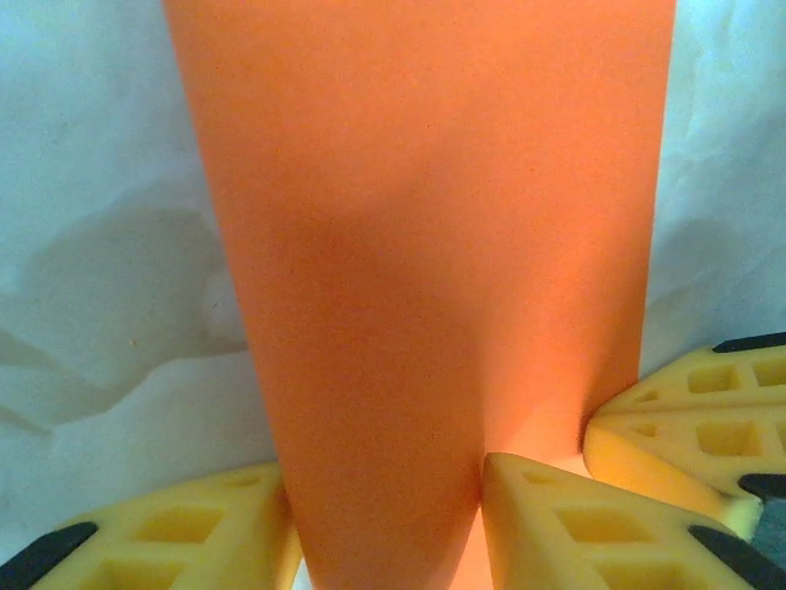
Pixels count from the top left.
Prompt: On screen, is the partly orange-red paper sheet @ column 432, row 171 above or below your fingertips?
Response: above

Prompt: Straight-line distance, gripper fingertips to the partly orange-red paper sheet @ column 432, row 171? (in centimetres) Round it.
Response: 6 centimetres

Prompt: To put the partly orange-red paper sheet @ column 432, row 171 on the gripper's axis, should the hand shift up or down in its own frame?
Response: up

